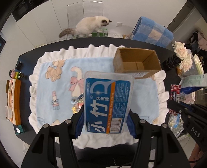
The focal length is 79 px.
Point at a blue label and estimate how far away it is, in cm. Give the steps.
Pixel: (108, 103)
Edge pixels: (84, 104), (126, 108)
Apparent size = √((126 − 84)² + (108 − 104)²) = 42 px
Real size ≈ 4.7 cm
Depth = focal length × real size ÷ apparent size = 79 × 4.7 ÷ 42 = 8.8 cm
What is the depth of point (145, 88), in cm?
40.1
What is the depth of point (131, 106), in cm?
37.4
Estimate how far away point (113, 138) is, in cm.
32.5
